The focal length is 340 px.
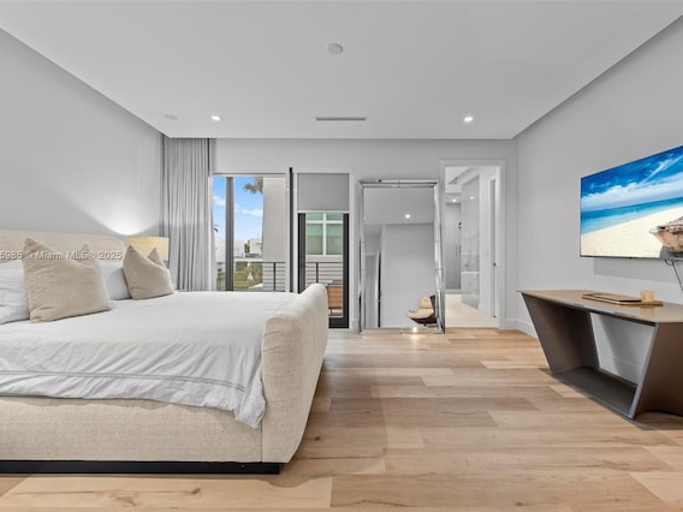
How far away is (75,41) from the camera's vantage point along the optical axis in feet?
8.14

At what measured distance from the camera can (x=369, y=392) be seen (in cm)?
251

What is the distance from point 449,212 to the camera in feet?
25.0

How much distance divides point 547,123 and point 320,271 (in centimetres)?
330

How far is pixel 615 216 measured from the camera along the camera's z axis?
264cm

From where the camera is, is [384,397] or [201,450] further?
[384,397]

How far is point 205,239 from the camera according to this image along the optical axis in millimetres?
4713

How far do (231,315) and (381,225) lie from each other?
3.03 meters

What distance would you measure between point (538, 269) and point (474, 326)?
4.04 feet

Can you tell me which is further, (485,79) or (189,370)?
(485,79)

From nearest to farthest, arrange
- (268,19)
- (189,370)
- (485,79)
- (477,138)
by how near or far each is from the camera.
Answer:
(189,370), (268,19), (485,79), (477,138)

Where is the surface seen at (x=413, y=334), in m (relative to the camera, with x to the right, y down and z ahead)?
(0.94, 1.02, 4.42)

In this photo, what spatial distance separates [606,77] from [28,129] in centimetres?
476

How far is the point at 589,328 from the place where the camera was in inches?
116

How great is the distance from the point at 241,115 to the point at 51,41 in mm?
1573

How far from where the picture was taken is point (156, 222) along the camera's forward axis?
4.60m

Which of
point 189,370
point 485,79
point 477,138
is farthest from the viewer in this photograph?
point 477,138

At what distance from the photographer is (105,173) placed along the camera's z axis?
3.62 meters

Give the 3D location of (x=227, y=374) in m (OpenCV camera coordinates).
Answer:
(-0.51, 0.53, 1.55)

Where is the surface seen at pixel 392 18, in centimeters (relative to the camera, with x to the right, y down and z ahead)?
(33, -151, 217)

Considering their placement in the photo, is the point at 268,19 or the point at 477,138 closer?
the point at 268,19

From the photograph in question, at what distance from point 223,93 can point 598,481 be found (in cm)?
380

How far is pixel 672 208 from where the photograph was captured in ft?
7.11
